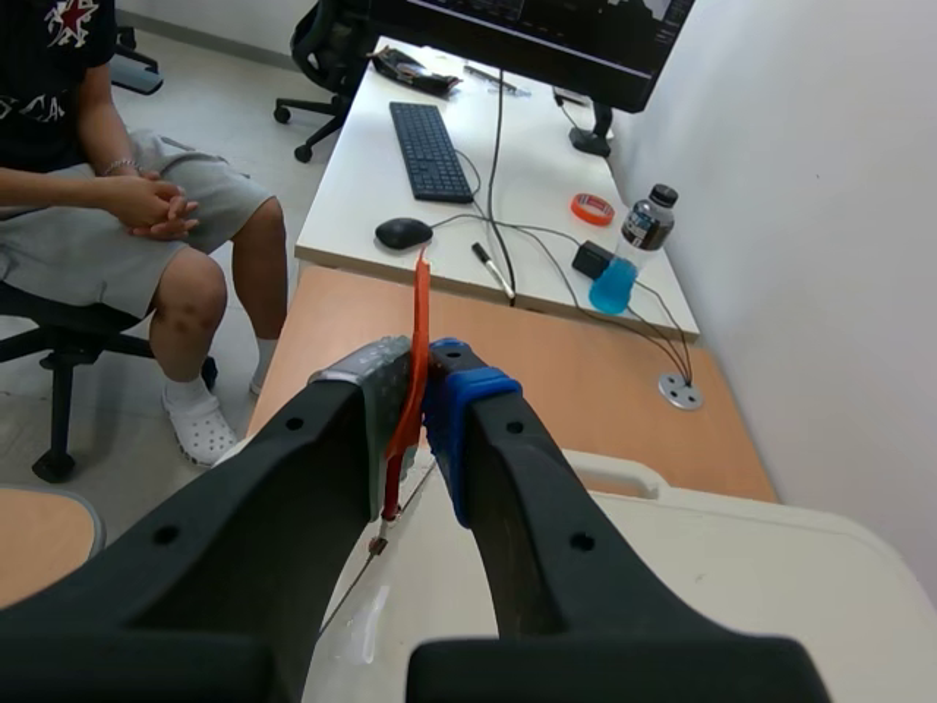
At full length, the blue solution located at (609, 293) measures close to 0.093 meters.
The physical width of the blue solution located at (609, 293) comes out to 0.058 meters.
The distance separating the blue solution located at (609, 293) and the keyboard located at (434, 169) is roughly 0.424 meters.
